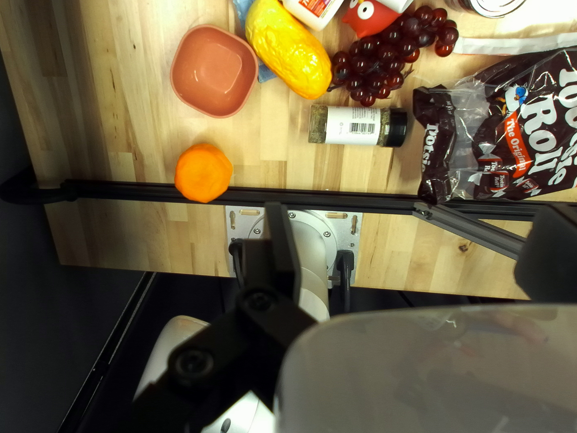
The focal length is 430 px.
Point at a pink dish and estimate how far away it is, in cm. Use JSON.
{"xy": [214, 68], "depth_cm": 49.7}
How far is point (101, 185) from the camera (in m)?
0.609
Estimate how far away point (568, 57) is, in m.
0.413
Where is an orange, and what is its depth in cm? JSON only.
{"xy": [204, 166], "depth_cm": 51.7}
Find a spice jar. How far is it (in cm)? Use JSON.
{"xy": [343, 125], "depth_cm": 47.3}
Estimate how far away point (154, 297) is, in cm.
107.2
